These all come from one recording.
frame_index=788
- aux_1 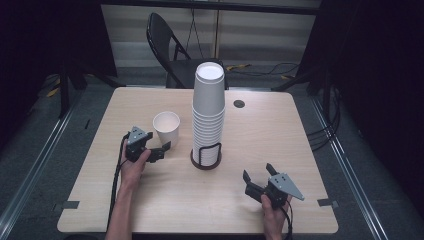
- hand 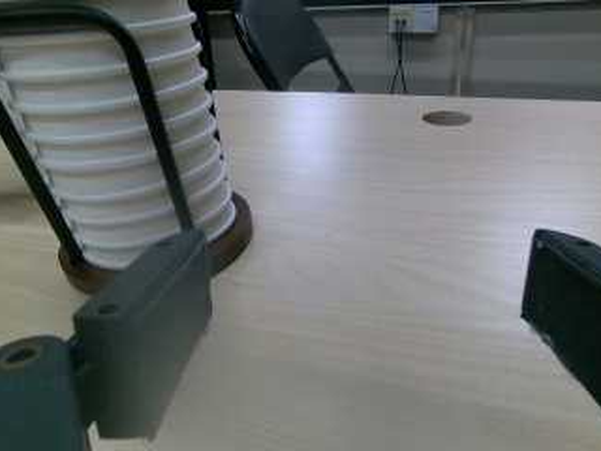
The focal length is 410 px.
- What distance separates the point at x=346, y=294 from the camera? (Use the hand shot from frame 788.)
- 19.6 cm
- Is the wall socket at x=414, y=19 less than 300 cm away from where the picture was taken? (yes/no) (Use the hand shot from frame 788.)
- yes
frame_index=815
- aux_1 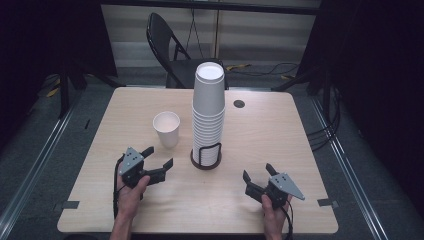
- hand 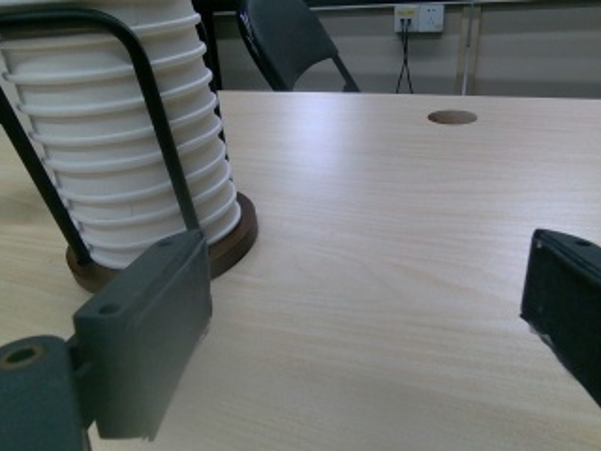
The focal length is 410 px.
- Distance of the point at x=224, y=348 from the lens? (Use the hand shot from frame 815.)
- 17.7 cm
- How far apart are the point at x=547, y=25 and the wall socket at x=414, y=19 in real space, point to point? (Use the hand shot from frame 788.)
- 43.7 cm
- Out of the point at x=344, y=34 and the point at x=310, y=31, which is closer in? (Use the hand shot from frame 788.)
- the point at x=310, y=31
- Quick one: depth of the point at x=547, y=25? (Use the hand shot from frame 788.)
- 127.8 cm
